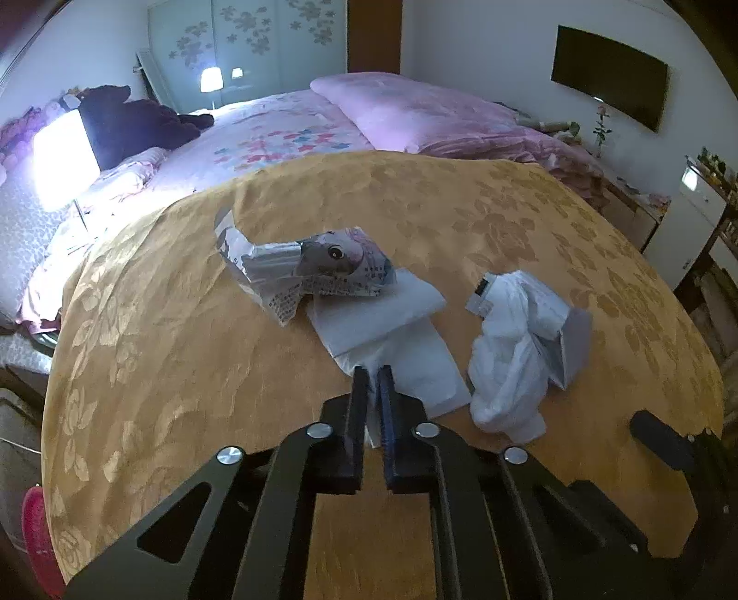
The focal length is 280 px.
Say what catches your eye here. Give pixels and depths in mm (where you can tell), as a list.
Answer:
- crumpled white plastic bag (511, 365): 110 mm
- crumpled printed wrapper (318, 273): 123 mm
- pink duvet (437, 120): 548 mm
- bright lamp (62, 157)
- pink basket (37, 540)
- gold bedspread (184, 369): 126 mm

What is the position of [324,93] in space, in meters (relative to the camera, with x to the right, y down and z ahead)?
(-0.248, -1.178, 1.232)

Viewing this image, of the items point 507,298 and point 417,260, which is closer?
point 507,298

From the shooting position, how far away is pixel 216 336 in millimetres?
140

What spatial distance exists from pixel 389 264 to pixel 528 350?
77 millimetres

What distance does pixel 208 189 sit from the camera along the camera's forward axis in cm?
25.4

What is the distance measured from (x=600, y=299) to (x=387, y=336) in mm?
182

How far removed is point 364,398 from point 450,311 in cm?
8.2

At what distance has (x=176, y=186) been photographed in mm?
597

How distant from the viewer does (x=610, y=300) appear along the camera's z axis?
6.82 inches

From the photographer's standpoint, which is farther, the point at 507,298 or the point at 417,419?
the point at 507,298

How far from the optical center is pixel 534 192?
27.6 centimetres

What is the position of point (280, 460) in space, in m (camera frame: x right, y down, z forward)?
(-0.023, 0.040, 0.064)

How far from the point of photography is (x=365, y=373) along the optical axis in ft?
0.384

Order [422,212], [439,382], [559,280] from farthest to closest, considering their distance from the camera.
[422,212] > [559,280] > [439,382]

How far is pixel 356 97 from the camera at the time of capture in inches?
31.11

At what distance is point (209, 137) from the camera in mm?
900

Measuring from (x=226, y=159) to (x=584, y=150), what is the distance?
1177mm
